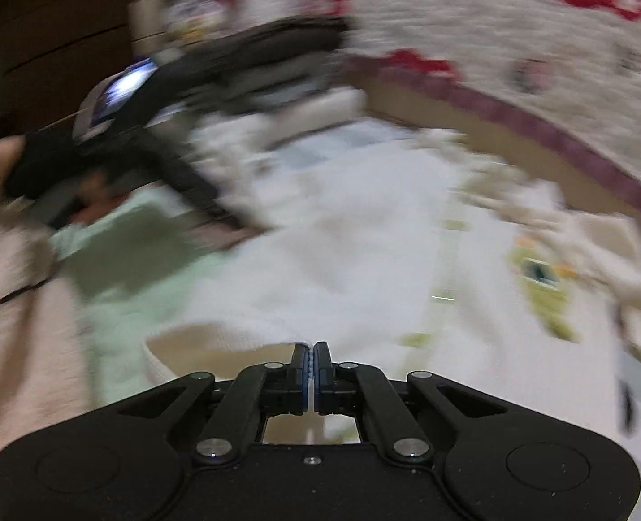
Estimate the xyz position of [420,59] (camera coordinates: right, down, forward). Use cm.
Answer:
(20.6, -41.0, 57.1)

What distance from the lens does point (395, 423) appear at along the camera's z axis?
6.3 centimetres

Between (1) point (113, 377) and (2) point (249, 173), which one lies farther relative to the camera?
(2) point (249, 173)

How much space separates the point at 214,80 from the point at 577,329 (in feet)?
1.98

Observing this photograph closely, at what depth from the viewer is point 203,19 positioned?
74.5 cm

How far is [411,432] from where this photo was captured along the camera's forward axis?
0.06 m

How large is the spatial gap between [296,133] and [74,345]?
510 mm

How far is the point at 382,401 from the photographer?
0.07 m

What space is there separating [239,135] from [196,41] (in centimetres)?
52.3

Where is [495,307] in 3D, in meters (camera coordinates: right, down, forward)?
(0.175, 0.045, 0.300)

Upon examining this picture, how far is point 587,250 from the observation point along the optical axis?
13.31 inches

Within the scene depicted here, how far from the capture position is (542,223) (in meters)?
0.39

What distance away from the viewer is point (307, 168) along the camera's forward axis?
490 millimetres

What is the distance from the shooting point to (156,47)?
0.83 metres

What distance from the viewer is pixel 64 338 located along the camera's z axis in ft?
0.67

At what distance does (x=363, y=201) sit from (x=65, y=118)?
798 mm

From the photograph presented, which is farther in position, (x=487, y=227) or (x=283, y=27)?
(x=283, y=27)

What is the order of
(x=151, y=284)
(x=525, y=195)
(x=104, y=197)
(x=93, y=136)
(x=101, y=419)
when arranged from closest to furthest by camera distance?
(x=101, y=419)
(x=93, y=136)
(x=104, y=197)
(x=151, y=284)
(x=525, y=195)

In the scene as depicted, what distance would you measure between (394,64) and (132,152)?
1.992 feet

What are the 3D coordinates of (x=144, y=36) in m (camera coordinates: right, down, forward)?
(-0.561, -0.738, 0.791)

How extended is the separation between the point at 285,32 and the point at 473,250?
1.529ft

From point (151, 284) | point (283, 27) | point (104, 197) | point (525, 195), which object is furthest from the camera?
point (283, 27)

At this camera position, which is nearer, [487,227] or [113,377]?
[113,377]
